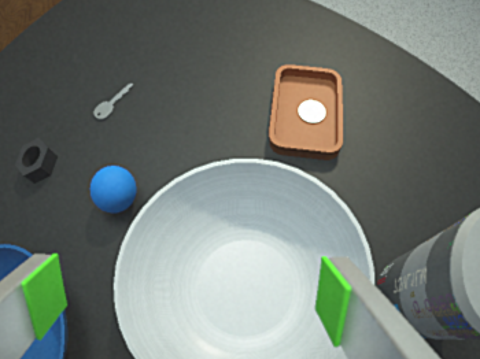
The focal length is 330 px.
Query: whats the distance gripper tips -> the can
Answer in cm. Answer in a sentence.
Result: It measures 12.2cm.
Query: whats the distance gripper tips -> the tray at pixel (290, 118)
Answer in cm. Answer in a sentence.
Result: It measures 21.9cm.
Query: whats the distance gripper tips -> the nut
Answer in cm. Answer in a sentence.
Result: It measures 28.5cm.
Query: whats the distance gripper tips -> the bowl at pixel (235, 285)
Answer in cm. Answer in a sentence.
Result: It measures 13.5cm.
Query: whats the distance gripper tips -> the coin
Answer in cm. Answer in a sentence.
Result: It measures 22.8cm.
Query: whats the distance gripper tips -> the ball
Answer in cm. Answer in a sentence.
Result: It measures 15.9cm.
